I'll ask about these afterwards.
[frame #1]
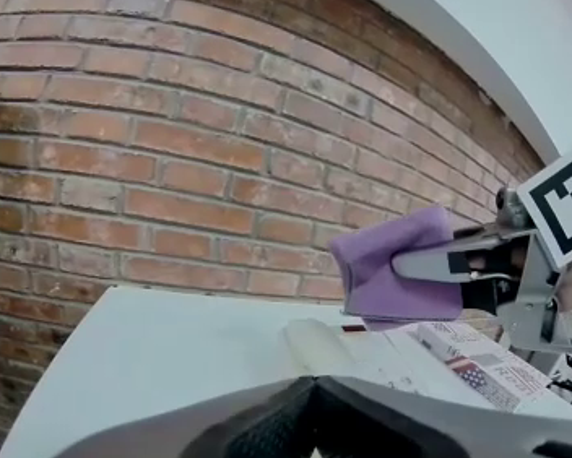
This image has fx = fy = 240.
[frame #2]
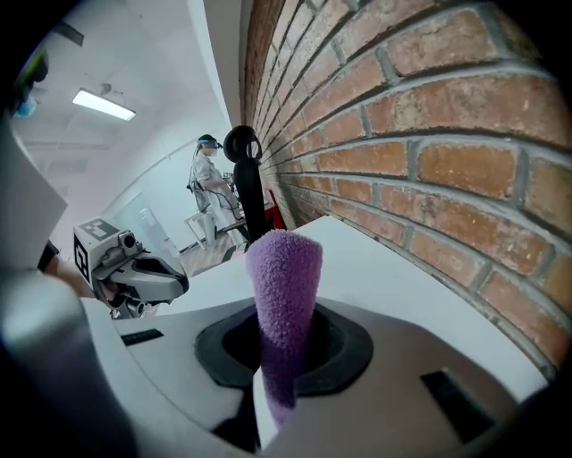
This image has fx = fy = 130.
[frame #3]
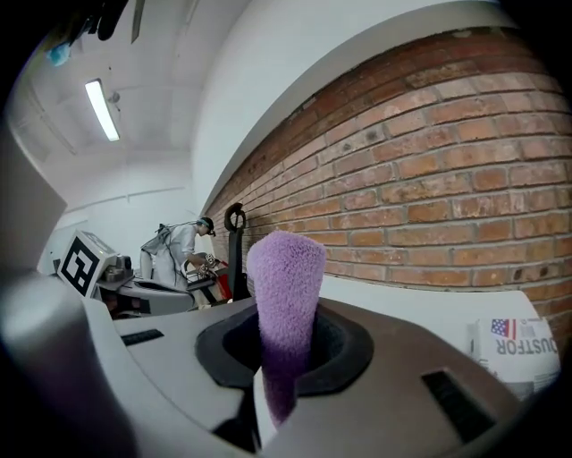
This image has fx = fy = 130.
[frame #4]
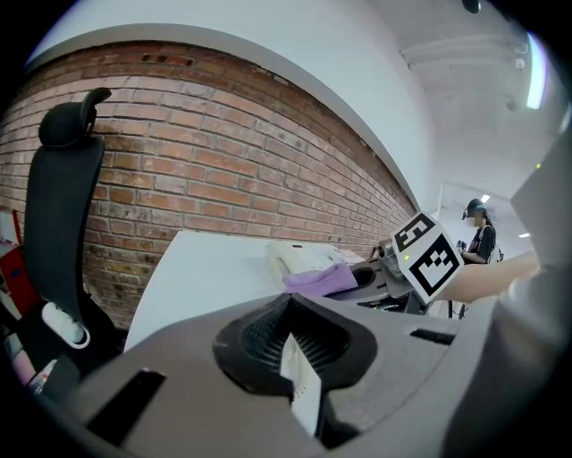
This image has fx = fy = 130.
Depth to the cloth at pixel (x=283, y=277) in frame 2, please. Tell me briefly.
The camera is 2.5 in from the cloth at pixel (x=283, y=277) in frame 2.
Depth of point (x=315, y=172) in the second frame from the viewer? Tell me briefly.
Close to 14.5 in.
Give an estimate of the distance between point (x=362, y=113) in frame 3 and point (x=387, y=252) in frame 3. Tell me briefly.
roughly 16.8 in
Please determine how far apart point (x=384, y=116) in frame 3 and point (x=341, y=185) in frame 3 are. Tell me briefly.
I get 9.7 in.
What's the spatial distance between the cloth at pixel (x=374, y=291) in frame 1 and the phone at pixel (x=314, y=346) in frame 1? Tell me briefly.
3.3 in or so.
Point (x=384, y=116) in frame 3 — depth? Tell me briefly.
Around 10.4 in.
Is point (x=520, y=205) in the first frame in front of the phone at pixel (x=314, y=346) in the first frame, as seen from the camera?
yes
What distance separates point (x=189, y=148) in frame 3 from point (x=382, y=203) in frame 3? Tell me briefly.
Roughly 153.1 in.
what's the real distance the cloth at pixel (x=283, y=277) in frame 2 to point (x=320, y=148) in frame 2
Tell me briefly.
About 12.8 in, straight-line.
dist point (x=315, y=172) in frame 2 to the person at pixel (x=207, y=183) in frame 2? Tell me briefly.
Around 49.1 in, point to point.
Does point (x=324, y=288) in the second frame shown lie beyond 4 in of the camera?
yes
